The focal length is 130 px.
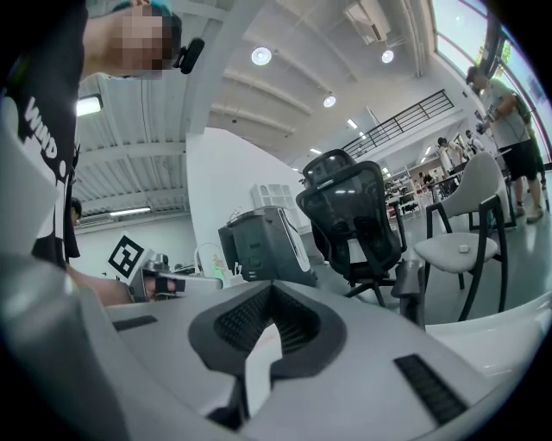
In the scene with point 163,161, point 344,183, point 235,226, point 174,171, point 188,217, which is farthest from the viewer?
point 188,217

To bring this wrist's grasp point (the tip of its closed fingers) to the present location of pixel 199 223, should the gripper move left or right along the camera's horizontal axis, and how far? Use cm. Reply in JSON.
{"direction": "left", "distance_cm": 82.6}

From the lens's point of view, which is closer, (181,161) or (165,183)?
(181,161)

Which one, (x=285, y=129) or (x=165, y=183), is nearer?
(x=165, y=183)

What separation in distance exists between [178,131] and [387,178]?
6605 millimetres

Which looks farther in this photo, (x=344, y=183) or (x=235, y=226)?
(x=235, y=226)

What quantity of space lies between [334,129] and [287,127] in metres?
2.521

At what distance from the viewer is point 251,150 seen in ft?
10.698

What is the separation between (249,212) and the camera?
1230mm

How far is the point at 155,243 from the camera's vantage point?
3.212 metres

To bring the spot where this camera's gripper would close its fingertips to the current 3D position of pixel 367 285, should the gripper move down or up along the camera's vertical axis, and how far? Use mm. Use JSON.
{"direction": "down", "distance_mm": 485}

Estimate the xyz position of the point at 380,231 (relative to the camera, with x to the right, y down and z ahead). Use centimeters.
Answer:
(61.9, 8.0, 63.4)

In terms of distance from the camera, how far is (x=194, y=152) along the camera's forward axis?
56.61 inches

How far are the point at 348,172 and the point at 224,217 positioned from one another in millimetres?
2093

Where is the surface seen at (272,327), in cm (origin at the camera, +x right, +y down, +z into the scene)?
(-0.5, 35.2, 34.3)

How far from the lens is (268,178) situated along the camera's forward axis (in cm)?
323.4

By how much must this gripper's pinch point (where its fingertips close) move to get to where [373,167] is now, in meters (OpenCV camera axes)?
(0.461, -0.284, 0.388)

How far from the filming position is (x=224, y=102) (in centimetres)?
400.1

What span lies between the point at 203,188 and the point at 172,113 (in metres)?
1.198

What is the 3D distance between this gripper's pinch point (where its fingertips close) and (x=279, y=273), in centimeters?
109.7

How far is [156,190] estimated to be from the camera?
266.8 centimetres

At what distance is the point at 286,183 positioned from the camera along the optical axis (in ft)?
11.714

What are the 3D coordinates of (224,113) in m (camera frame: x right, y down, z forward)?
(-2.065, -4.344, 4.369)

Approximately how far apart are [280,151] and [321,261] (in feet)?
23.955

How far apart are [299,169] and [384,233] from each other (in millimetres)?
8747

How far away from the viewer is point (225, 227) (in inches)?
62.96

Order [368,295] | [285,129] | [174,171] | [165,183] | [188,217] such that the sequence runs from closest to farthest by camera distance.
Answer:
1. [368,295]
2. [174,171]
3. [165,183]
4. [188,217]
5. [285,129]
